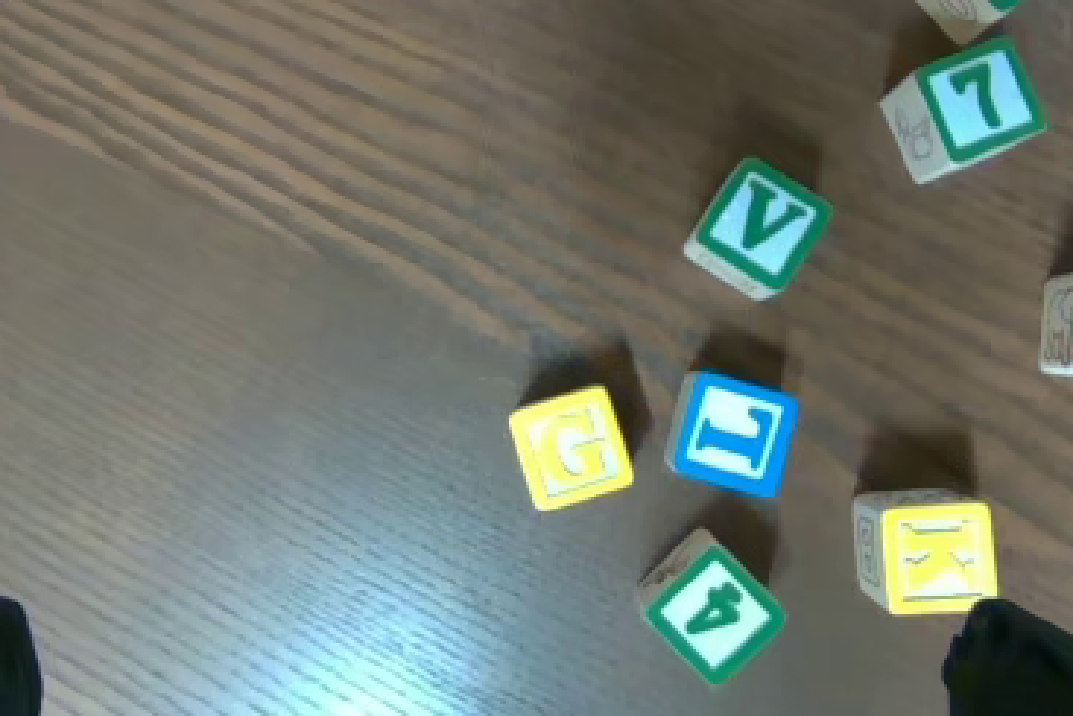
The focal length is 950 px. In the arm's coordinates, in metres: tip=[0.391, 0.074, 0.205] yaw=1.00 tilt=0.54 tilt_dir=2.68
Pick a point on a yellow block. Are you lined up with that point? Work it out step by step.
Yellow block: pixel (565, 428)
Where the gripper would land: (522, 487)
Gap right in the picture ≈ 0.013 m
Gap up in the picture ≈ 0.017 m
Picture right, in the arm's axes = (cos(yaw), sin(yaw)) = (cos(1.00), sin(1.00)) = (0.540, 0.841)
Picture up, in the arm's axes = (-sin(yaw), cos(yaw)) = (-0.841, 0.540)
Move = gap right · picture right + gap up · picture up = 0.013 · (0.540, 0.841) + 0.017 · (-0.841, 0.540) = (-0.007, 0.020) m
Goal = tip + move = (0.391, 0.074) + (-0.007, 0.020) = (0.384, 0.094) m
Length of the move = √((-0.007)² + 0.020²) = 0.021 m
Lined up (within 0.02 m)? 0.021 ≥ 0.02, so no
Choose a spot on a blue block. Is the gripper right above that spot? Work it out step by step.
Blue block: pixel (732, 428)
Where the gripper would land: (522, 487)
Gap right in the picture ≈ 0.060 m
Gap up in the picture ≈ 0.017 m
Picture right, in the arm's axes = (cos(yaw), sin(yaw)) = (cos(1.00), sin(1.00)) = (0.540, 0.841)
Picture up, in the arm's axes = (-sin(yaw), cos(yaw)) = (-0.841, 0.540)
Move = gap right · picture right + gap up · picture up = 0.060 · (0.540, 0.841) + 0.017 · (-0.841, 0.540) = (0.018, 0.060) m
Goal = tip + move = (0.391, 0.074) + (0.018, 0.060) = (0.409, 0.134) m
Length of the move = √(0.018² + 0.060²) = 0.063 m
Lined up (within 0.02 m)? 0.063 ≥ 0.02, so no
